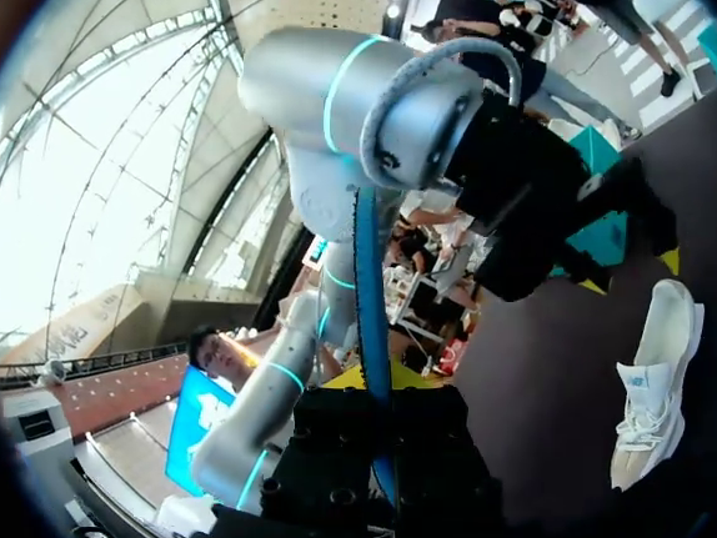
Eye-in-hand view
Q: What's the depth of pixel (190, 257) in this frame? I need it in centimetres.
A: The depth is 487.9 cm.
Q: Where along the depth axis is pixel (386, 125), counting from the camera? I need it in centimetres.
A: Pixel (386, 125) sits about 13.8 cm away.
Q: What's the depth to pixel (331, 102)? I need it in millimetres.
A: Around 143 mm.
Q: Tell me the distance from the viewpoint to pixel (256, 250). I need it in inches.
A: Approximately 264.4 in.
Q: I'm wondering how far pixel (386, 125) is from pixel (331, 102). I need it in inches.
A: Roughly 1.6 in in a straight line.
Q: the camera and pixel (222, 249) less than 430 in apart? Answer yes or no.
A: yes
